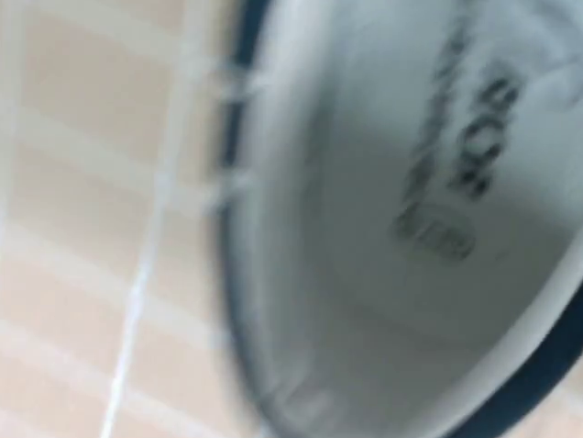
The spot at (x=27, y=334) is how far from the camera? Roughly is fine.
approximately 28 cm

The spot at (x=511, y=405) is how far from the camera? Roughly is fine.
approximately 14 cm

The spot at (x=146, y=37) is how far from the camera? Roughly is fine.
approximately 21 cm

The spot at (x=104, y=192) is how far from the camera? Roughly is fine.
approximately 24 cm

